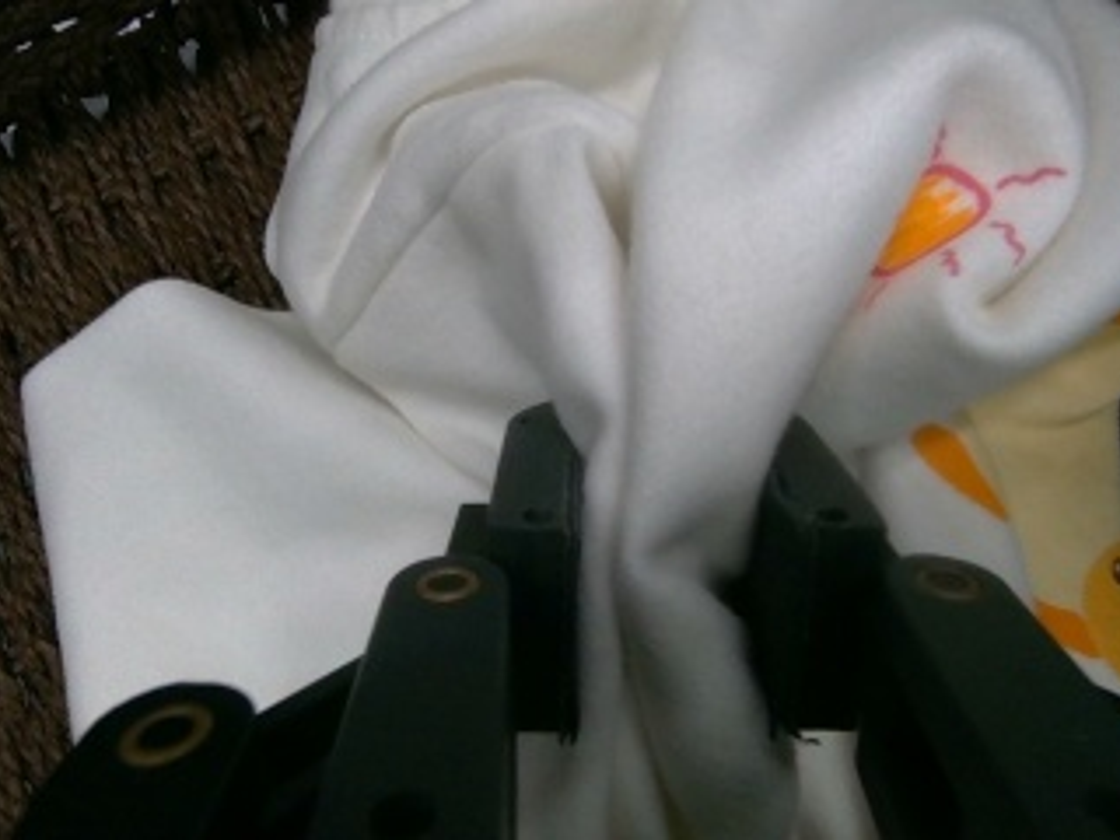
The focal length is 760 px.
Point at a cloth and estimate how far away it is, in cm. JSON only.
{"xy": [701, 218], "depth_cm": 8.0}
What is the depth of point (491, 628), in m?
0.065
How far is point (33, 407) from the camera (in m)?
0.130
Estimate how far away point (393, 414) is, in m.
0.114
